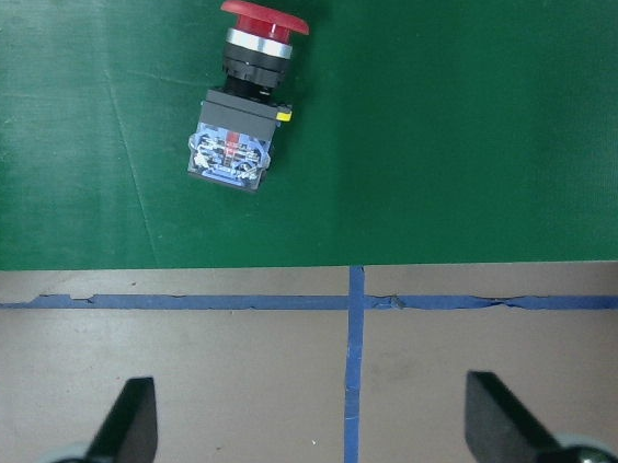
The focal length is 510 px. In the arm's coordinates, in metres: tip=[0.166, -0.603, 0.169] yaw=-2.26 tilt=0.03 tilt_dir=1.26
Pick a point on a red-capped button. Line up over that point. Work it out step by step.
Red-capped button: pixel (263, 21)
Going straight down, the gripper lands at: (298, 291)
Offset right in the image: about -0.014 m
Offset up in the image: about 0.127 m
Image right, in the arm's axes = (cos(yaw), sin(yaw)) = (cos(-2.26), sin(-2.26)) = (-0.636, -0.772)
Image up, in the arm's axes = (-sin(yaw), cos(yaw)) = (0.772, -0.636)
Move = offset right * image right + offset up * image up = -0.014 * (-0.636, -0.772) + 0.127 * (0.772, -0.636) = (0.107, -0.070) m
Target = tip + move = (0.166, -0.603) + (0.107, -0.070) = (0.273, -0.673) m
Distance to move = sqrt(0.107^2 + (-0.070)^2) = 0.128 m
Lined up already (within 0.02 m)? 0.128 >= 0.02, so no
